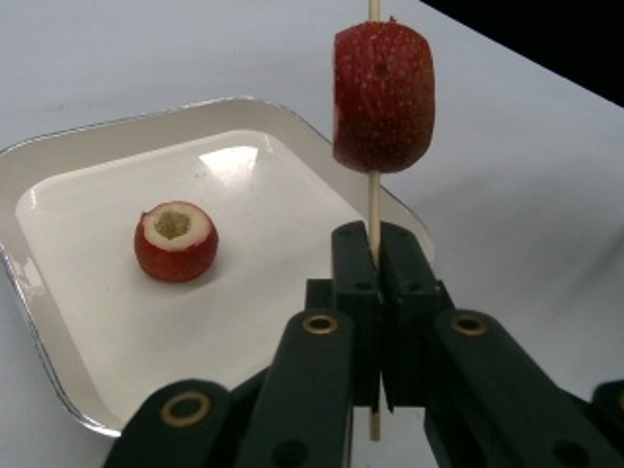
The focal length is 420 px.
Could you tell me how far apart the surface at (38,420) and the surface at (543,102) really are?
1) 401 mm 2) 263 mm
1) 401 mm
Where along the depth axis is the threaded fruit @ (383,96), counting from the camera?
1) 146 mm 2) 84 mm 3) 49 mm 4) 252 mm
2) 84 mm
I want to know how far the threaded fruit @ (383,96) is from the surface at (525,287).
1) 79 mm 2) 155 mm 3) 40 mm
2) 155 mm
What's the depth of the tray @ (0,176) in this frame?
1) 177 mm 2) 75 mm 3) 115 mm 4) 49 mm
1) 177 mm
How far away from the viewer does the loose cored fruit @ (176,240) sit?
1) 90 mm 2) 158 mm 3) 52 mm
2) 158 mm
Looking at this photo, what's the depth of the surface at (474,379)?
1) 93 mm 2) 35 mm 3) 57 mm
3) 57 mm
